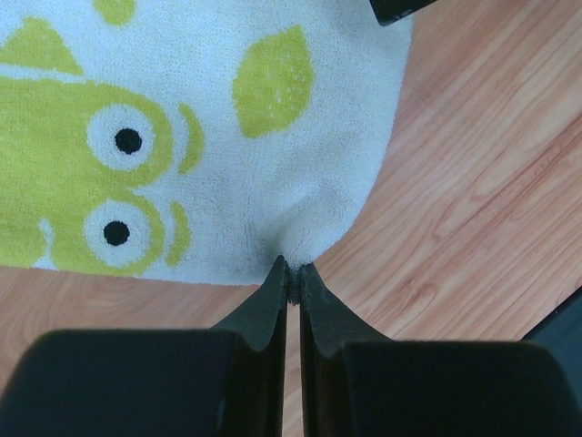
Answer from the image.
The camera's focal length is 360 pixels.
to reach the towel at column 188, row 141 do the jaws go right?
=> No
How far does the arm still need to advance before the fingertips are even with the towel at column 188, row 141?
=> Approximately 1 inch.
